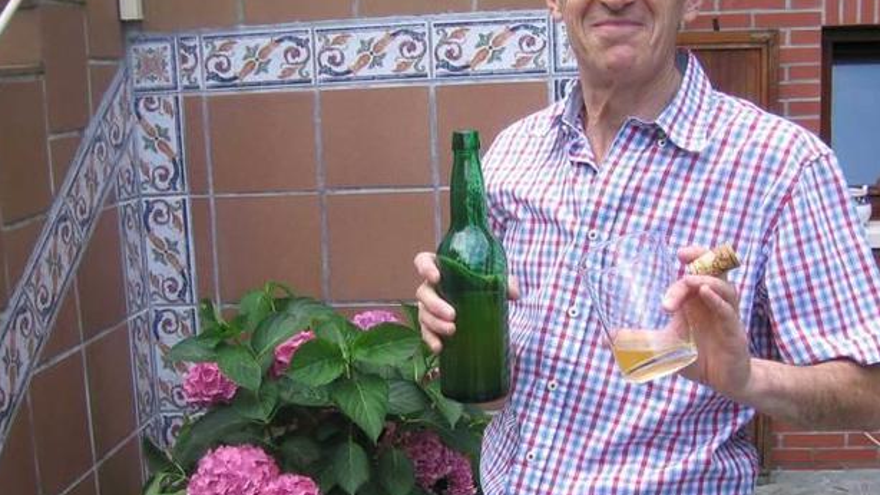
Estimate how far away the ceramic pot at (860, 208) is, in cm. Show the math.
Endpoints: (856, 186), (866, 226)
Physical span ≈ 15.1 cm
Span in the image = √((866 − 856)² + (226 − 186)²) = 41 px
Focal length ≈ 900 px
Depth = focal length × physical span / span in the image = 900 × 15.1 / 41 = 331.5 cm
